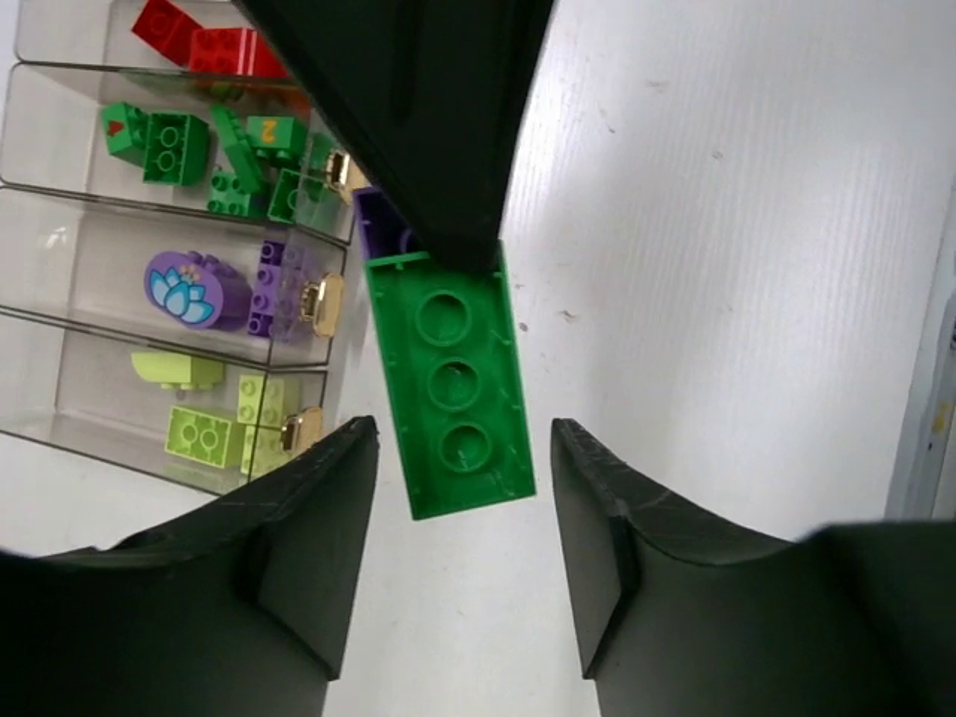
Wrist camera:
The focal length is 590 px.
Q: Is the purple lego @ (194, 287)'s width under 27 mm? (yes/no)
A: No.
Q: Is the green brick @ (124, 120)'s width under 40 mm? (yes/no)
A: Yes.
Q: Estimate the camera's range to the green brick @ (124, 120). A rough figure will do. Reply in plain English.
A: From the lens, the green brick @ (124, 120) is about 381 mm away.
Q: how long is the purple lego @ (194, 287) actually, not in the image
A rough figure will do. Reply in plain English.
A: Lengthwise, the purple lego @ (194, 287) comes in at around 68 mm.
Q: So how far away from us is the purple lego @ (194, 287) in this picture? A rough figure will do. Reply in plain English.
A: The range from the camera to the purple lego @ (194, 287) is 368 mm.
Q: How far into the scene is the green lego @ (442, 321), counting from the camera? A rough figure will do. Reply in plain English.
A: The camera sees the green lego @ (442, 321) at a depth of 135 mm.
